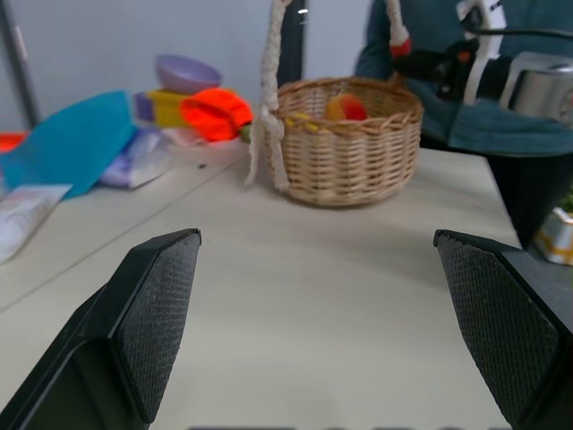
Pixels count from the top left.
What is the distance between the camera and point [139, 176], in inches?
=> The camera is 17.3 inches from point [139, 176].
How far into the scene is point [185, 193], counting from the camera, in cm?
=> About 43.7 centimetres from the camera.
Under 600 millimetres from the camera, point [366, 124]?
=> Yes
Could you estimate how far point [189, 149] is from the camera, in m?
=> 0.594 metres from the camera.
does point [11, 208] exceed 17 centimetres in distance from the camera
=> Yes
